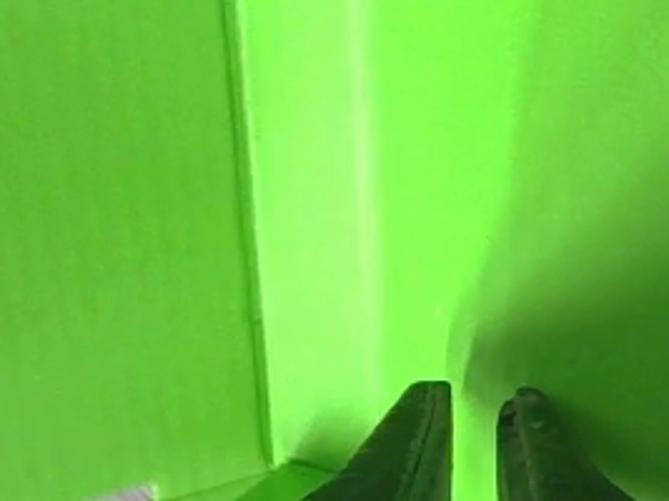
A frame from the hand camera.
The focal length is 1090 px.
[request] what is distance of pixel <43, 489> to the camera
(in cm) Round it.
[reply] The depth is 17 cm.
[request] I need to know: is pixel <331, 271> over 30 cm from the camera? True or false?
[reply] False.
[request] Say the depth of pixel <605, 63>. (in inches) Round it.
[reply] It's 5 in away.
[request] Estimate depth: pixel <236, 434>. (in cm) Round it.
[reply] Around 18 cm.
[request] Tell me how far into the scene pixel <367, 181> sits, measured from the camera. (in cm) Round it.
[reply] Depth: 15 cm.
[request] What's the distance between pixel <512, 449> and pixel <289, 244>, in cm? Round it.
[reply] 5 cm or so.
